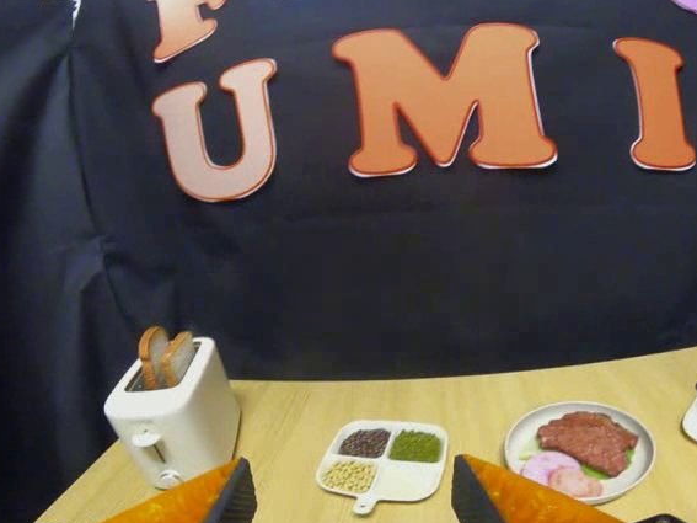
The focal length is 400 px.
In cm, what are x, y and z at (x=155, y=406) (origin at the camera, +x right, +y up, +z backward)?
(-22.0, -18.3, -39.1)

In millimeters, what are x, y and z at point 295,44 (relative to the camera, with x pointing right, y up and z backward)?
(-92, 440, -611)

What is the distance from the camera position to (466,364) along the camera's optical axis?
747 millimetres

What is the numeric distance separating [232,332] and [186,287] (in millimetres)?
156

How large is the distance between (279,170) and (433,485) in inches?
24.16

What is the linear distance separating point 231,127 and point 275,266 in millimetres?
317

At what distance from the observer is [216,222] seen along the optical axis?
0.765 metres

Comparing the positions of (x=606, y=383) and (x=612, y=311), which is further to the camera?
(x=612, y=311)

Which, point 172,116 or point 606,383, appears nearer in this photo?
point 606,383

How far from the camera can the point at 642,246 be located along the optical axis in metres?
0.601

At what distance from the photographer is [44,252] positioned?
2.441 ft

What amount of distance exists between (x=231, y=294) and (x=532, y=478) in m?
0.673

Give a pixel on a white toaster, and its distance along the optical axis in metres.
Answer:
[175,416], 0.394 metres

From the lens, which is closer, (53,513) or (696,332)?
(53,513)

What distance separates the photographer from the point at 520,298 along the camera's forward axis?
68.3 centimetres

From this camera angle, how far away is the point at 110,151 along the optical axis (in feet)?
2.493

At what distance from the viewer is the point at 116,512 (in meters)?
0.368

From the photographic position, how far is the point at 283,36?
60.9 centimetres
